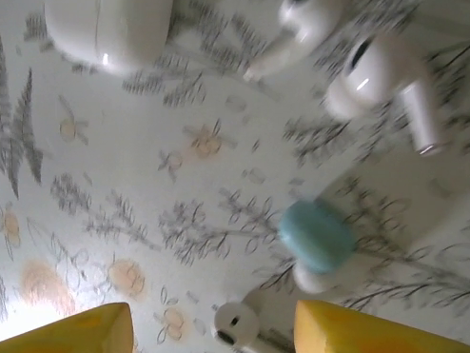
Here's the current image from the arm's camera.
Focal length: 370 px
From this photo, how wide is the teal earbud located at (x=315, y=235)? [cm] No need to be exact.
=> 2 centimetres.
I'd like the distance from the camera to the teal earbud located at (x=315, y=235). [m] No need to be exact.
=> 0.10 metres.
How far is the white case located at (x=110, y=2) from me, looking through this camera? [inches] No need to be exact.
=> 4 inches.
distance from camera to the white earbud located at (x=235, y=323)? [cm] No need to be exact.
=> 12 centimetres.
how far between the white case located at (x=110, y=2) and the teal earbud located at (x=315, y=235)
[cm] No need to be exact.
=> 9 centimetres.
